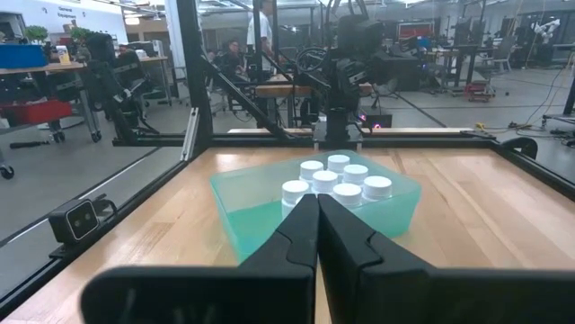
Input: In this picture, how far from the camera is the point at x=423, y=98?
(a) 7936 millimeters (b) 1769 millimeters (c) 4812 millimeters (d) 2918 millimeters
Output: c
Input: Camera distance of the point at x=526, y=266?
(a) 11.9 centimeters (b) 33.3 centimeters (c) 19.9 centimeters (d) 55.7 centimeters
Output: b
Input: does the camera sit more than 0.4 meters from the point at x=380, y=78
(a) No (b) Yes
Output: b
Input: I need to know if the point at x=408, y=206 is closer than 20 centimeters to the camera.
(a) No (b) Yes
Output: a
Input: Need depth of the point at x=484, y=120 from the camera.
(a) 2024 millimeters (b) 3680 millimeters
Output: b
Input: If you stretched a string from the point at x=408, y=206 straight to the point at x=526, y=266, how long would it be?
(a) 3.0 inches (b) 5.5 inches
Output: b
